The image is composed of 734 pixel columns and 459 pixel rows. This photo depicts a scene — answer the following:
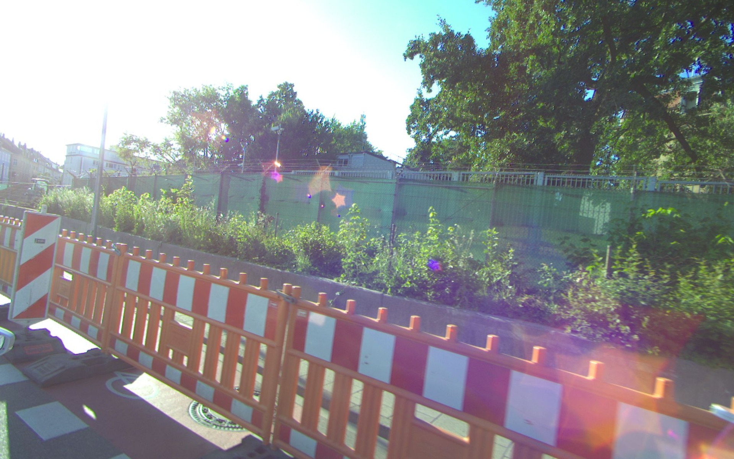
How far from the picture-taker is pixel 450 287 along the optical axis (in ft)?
16.5

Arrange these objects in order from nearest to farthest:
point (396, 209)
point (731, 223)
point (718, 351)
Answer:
point (718, 351)
point (731, 223)
point (396, 209)

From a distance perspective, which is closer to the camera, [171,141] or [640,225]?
[640,225]

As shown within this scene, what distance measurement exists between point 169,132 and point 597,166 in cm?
6842

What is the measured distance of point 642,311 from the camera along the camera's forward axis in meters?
3.75

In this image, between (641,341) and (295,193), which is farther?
(295,193)

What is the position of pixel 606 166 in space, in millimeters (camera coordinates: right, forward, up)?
(4099, 6494, 1212)

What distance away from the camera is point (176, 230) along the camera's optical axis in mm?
9349

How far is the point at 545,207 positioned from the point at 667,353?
4.06 meters

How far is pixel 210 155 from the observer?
55349 mm

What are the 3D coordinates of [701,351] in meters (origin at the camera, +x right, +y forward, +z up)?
(3.24, 3.67, -1.05)

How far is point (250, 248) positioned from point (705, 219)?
832 centimetres

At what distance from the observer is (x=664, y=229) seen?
243 inches

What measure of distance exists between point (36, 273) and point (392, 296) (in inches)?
156

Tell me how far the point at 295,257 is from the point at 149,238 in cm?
526

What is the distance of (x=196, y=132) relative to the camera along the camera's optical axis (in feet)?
177

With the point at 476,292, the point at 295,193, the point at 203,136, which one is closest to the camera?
the point at 476,292

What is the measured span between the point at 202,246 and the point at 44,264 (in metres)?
4.74

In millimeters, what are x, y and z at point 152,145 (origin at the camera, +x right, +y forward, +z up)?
(-30423, 53025, 12757)

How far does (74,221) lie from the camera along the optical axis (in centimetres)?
1495

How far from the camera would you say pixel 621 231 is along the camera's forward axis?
6568 millimetres

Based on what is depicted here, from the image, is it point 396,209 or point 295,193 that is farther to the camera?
point 295,193

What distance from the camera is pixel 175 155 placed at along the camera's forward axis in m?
54.6
